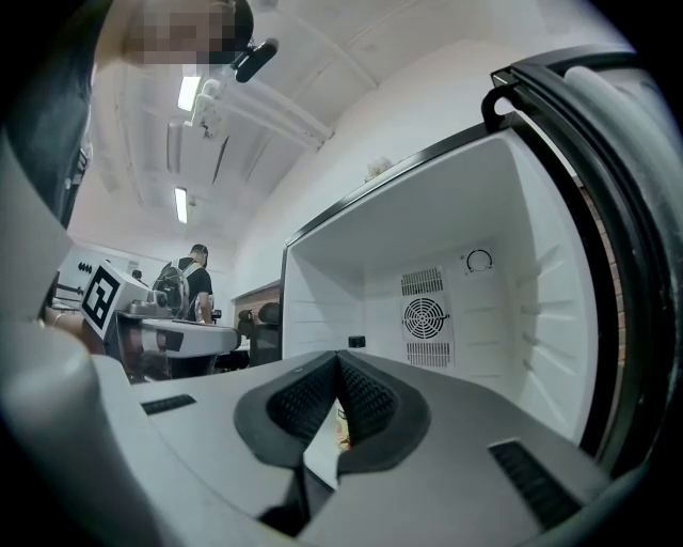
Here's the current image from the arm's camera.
Q1. Taking 92 centimetres as the threshold, is the spot at pixel <378, 305> beyond it from the camera?
A1. No

Q2. Which is the more distant of the spot at pixel <371, 266> and the spot at pixel <307, 248>?
A2. The spot at pixel <371, 266>, by depth.

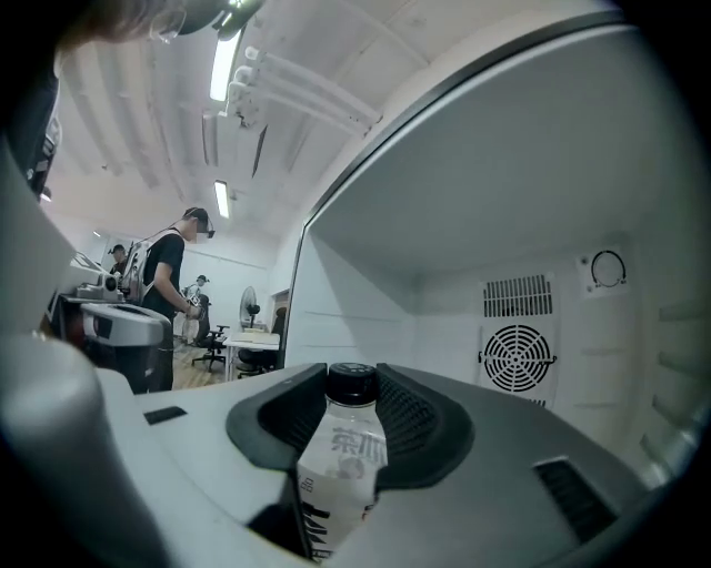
Q3. Taking 95 centimetres as the threshold, is the spot at pixel <304, 140> beyond it from the camera?
A3. Yes

Q4. Which is the more distant of the spot at pixel <280, 221> and the spot at pixel <357, 152>?
A4. The spot at pixel <280, 221>, by depth.

